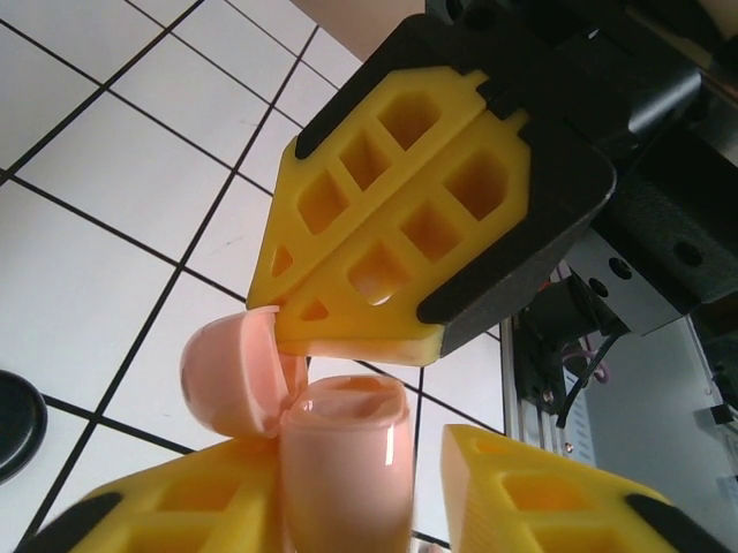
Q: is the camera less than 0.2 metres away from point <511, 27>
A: Yes
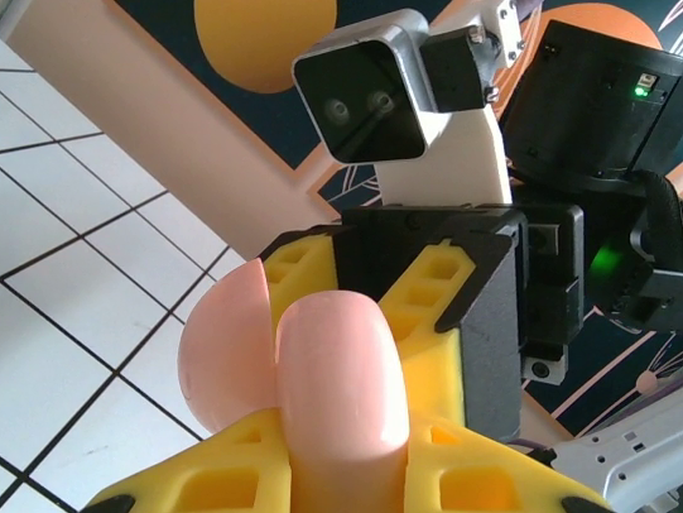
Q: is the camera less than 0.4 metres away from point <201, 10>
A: No
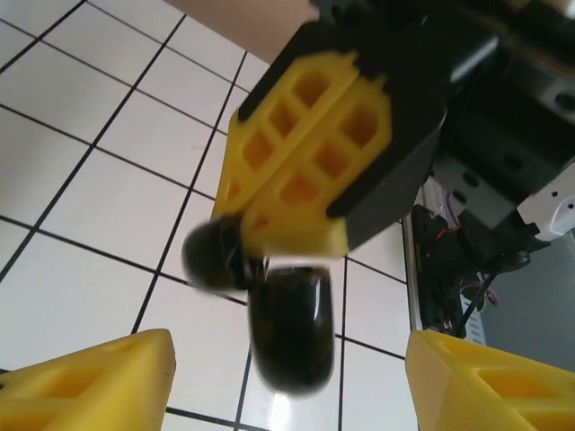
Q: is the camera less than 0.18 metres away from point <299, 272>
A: Yes
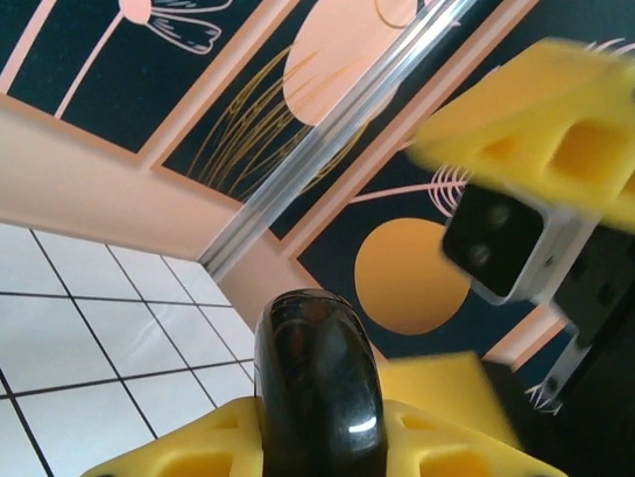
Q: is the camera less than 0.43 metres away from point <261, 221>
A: No
